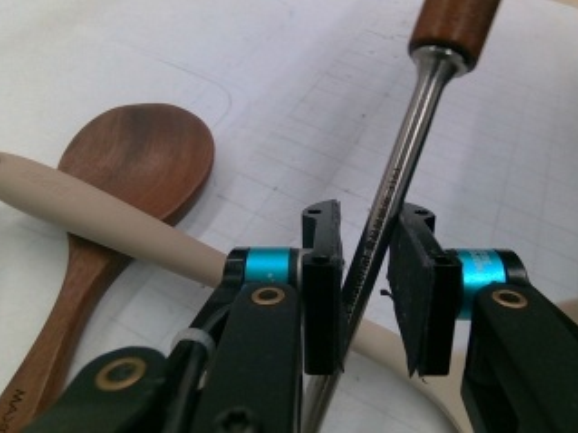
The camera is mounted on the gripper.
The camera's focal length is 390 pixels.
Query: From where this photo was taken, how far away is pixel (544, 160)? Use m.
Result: 0.246 m
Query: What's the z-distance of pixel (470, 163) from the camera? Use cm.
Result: 24.1 cm
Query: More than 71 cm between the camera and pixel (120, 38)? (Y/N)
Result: N
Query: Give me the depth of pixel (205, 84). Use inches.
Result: 10.8 in
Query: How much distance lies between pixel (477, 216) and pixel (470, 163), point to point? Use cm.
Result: 4.3 cm
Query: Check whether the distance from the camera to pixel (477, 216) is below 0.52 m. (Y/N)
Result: Y
